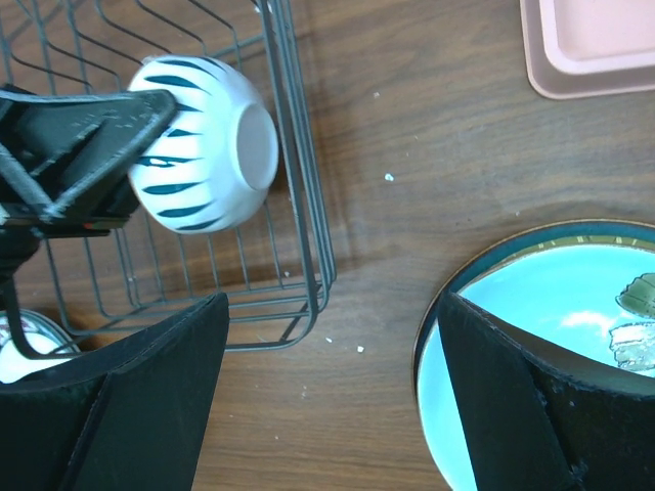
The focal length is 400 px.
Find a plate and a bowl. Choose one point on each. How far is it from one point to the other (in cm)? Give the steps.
Plate: pixel (571, 281), depth: about 23.3 cm
Bowl: pixel (203, 178), depth: about 21.7 cm
Offset in the image plane: about 21.7 cm
Depth offset = 23.3 - 21.7 = 1.6 cm
Total distance = sqrt(offset in the image plane^2 + depth offset^2) = sqrt(21.7^2 + 1.6^2) = 21.8 cm
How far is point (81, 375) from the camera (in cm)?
7.2
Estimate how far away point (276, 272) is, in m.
0.344
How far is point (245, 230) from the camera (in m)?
0.350
